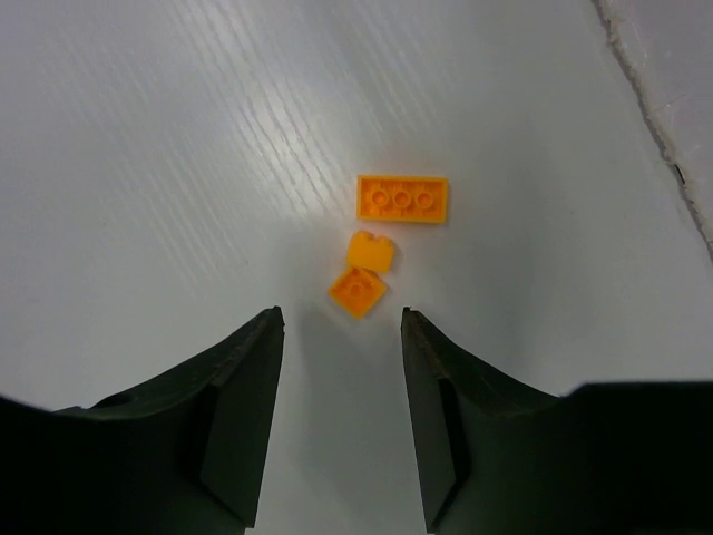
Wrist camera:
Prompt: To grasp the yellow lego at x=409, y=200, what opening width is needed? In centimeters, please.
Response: 1.6 centimeters

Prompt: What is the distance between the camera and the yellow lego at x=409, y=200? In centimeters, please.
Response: 15.7 centimeters

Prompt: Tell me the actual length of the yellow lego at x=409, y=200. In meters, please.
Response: 0.032 meters

